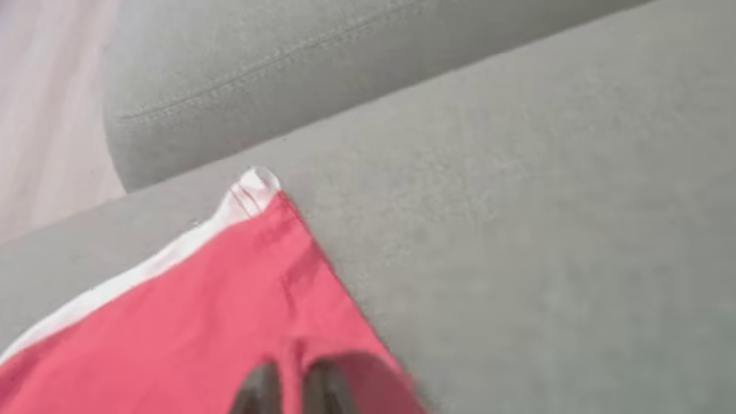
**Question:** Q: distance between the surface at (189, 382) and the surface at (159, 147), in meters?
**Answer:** around 0.298 m

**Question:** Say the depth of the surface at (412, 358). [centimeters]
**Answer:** around 21.4 cm

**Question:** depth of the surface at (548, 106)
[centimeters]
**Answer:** around 27.5 cm

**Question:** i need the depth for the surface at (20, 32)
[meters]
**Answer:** around 1.594 m

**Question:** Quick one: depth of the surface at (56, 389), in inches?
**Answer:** around 10.0 in

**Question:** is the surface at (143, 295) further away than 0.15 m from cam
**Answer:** yes

